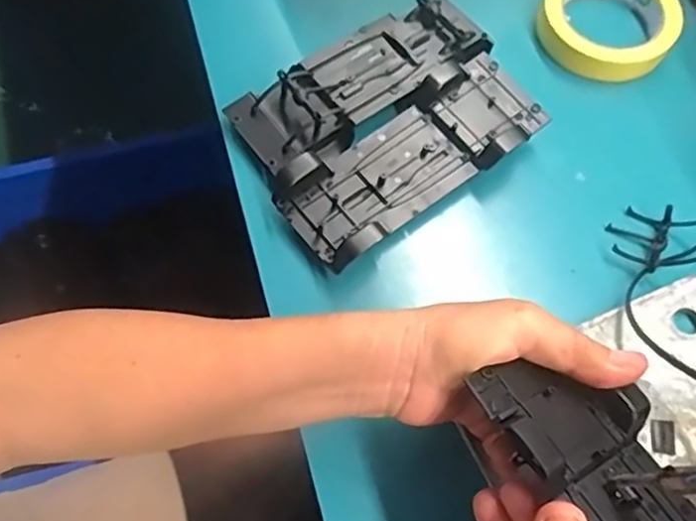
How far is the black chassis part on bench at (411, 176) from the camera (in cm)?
42.8
